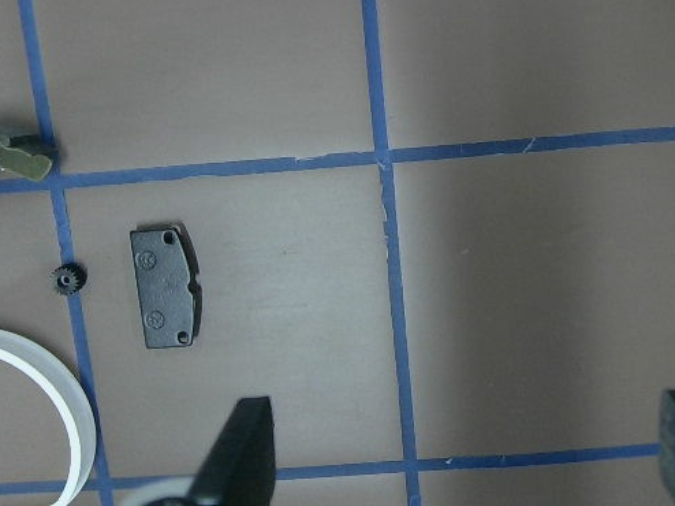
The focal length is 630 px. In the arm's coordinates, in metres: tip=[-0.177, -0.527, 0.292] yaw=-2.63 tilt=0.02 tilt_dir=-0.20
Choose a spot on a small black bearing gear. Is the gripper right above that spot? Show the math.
Small black bearing gear: pixel (70, 276)
Spot straight below the gripper: (440, 219)
Error right in the image ≈ -0.269 m
Error up in the image ≈ -0.035 m
Image right, in the arm's axes = (cos(yaw), sin(yaw)) = (cos(-2.63), sin(-2.63)) = (-0.872, -0.490)
Image up, in the arm's axes = (-sin(yaw), cos(yaw)) = (0.490, -0.872)
Move = error right * image right + error up * image up = -0.269 * (-0.872, -0.490) + (-0.035) * (0.490, -0.872) = (0.217, 0.162) m
New position = tip + move = (-0.177, -0.527) + (0.217, 0.162) = (0.040, -0.365) m
Length of the move = sqrt(0.217^2 + 0.162^2) = 0.271 m
Lined up (within 0.02 m)? 0.271 >= 0.02, so no
